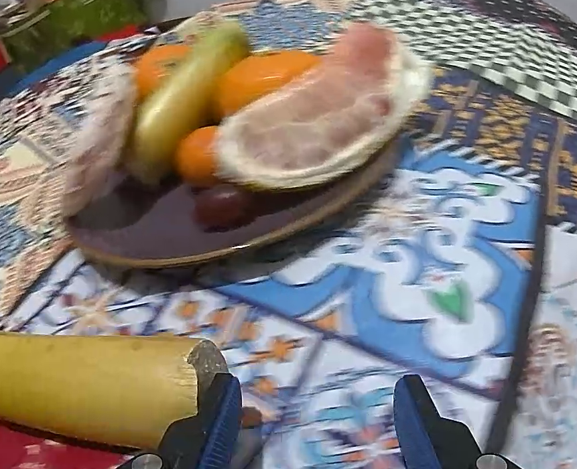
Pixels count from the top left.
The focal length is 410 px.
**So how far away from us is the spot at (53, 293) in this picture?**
I'd estimate 186 millimetres.

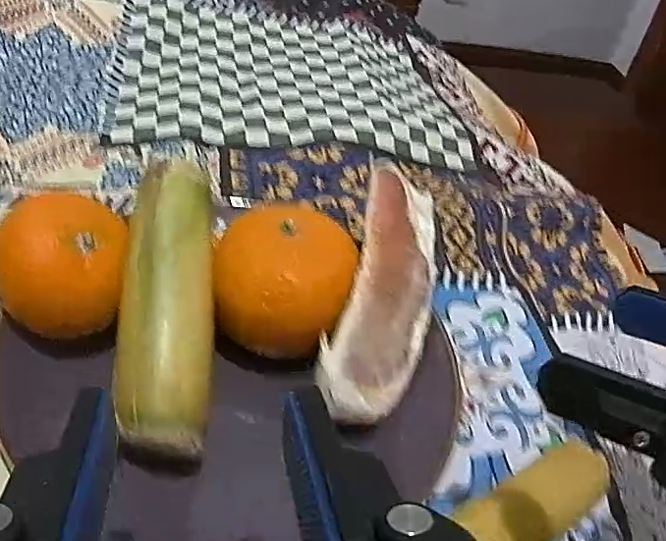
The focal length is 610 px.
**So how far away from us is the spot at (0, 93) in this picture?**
I'd estimate 347 millimetres.

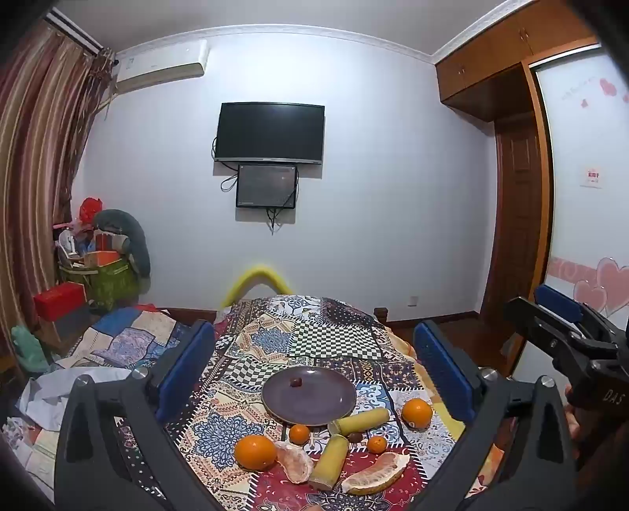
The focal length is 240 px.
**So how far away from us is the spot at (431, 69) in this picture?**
I'd estimate 1559 millimetres.

